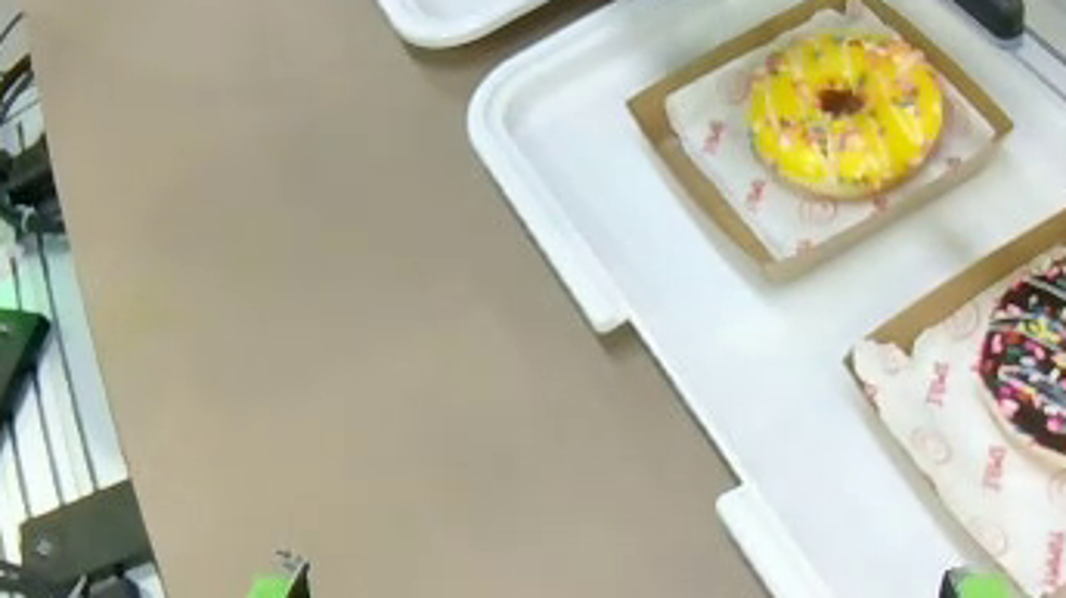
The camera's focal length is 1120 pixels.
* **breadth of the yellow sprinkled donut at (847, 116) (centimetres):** 9.3
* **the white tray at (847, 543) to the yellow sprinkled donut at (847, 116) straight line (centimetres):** 20.4
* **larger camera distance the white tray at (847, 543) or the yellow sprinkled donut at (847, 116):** yellow sprinkled donut
